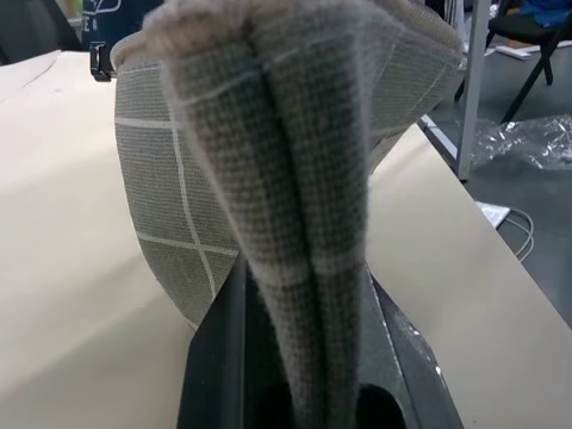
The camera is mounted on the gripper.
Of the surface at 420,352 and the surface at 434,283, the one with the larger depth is the surface at 434,283.
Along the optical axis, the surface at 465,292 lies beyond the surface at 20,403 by thirty-seven millimetres.
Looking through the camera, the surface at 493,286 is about one hundred ninety-one millimetres away.
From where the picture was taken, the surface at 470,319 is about one hundred seventy-six millimetres away.
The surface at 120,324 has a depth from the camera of one hundred eighty millimetres.
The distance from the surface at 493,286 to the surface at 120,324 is one hundred forty-eight millimetres.
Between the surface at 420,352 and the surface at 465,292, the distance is one hundred thirty millimetres.
